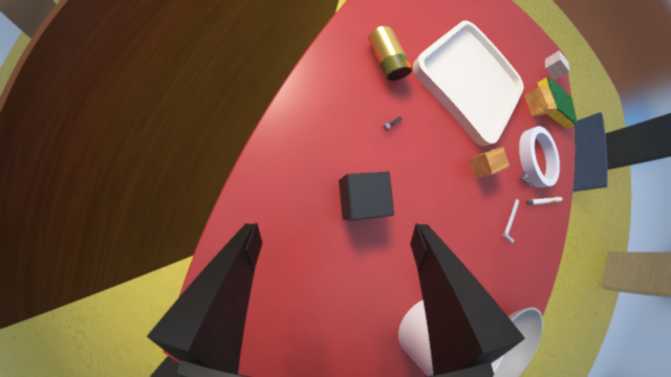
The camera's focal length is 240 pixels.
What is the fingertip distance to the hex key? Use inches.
11.2 in.
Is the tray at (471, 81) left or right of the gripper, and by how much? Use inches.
Right 7.6 in.
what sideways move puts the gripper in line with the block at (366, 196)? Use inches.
Right 1.0 in.
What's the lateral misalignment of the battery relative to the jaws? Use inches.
Right 2.3 in.
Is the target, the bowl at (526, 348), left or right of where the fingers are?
Right.
